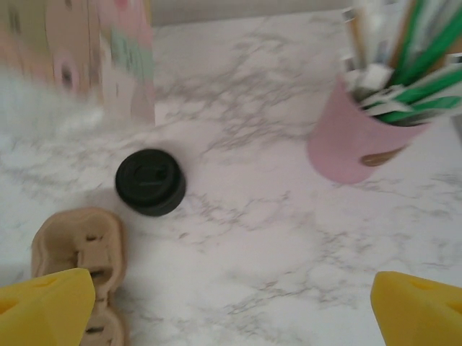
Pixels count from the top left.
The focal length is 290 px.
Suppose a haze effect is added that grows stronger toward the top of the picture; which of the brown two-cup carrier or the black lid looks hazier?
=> the black lid
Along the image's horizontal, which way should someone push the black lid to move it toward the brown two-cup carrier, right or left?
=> left
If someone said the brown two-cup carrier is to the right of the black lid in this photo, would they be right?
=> no
